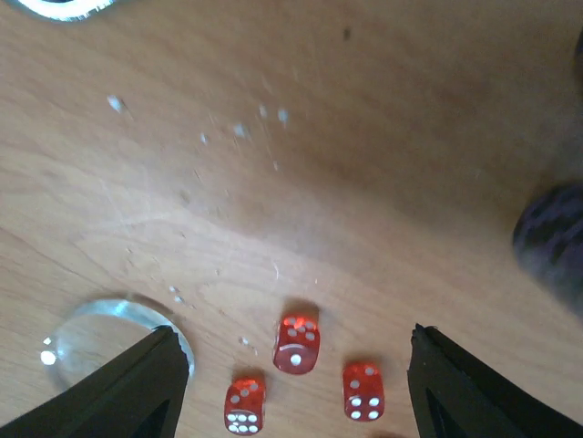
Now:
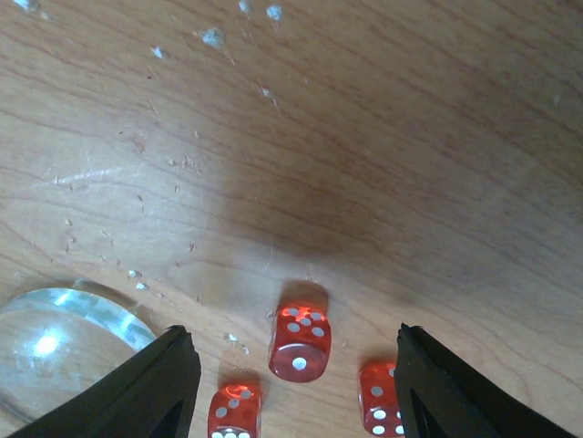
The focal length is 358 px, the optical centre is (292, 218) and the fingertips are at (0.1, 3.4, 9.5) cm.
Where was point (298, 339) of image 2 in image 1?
[295, 341]
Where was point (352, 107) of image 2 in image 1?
[335, 177]
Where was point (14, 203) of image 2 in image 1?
[91, 237]
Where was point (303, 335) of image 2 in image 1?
[299, 339]
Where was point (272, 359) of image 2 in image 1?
[275, 357]
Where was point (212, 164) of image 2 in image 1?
[236, 213]
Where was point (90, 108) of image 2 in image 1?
[153, 173]
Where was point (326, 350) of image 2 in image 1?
[316, 350]
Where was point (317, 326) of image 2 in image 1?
[309, 332]
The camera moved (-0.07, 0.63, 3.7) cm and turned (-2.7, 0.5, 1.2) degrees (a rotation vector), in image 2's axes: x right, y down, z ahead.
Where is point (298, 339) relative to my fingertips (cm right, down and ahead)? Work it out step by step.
In image 1: (295, 341)
Lens distortion: small
With the camera's turn undone = (295, 341) rotated by (2.7, -0.5, -1.2) degrees = (294, 322)
Shift in y = 322 - 339 = -17 px
Pixels from centre = 322 - 218 = 104 px
Depth = (focal length × move down - pixels from centre × move ahead) / shift = (358 × 0.63 - 104 × 3.7) / (-17) = (225.54 - 384.8) / (-17) = -159.26 / (-17) = 9.4 cm
Right of the camera = (x - centre x) × depth / focal length = (298 - 292) × 9.4 / 358 = 0.2 cm
Down from the camera = (y - centre y) × depth / focal length = (339 - 218) × 9.4 / 358 = 3.2 cm
Offset = (right, down, depth) - fingertips = (0.2, 3.2, 9.4) - (0.1, 3.4, 9.5) = (0.1, -0.2, -0.1) cm
Is that point where the fingertips would close? yes
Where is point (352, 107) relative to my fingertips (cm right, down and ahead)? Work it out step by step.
In image 1: (335, 177)
Lens distortion: small
With the camera's turn undone = (335, 177) rotated by (2.7, -0.5, -1.2) degrees = (331, 159)
Shift in y = 159 - 107 = 52 px
Pixels from centre = 159 - 218 = -59 px
Depth = (focal length × move down - pixels from centre × move ahead) / shift = (358 × 0.63 - (-59) × 3.7) / 52 = (225.54 - (-218.3)) / 52 = 443.84 / 52 = 8.5 cm
Right of the camera = (x - centre x) × depth / focal length = (352 - 292) × 8.5 / 358 = 1.4 cm
Down from the camera = (y - centre y) × depth / focal length = (107 - 218) × 8.5 / 358 = -2.6 cm
Offset = (right, down, depth) - fingertips = (1.4, -2.6, 8.5) - (0.1, 3.4, 9.5) = (1.3, -6.0, -1.0) cm
Is that point where the fingertips would close? no
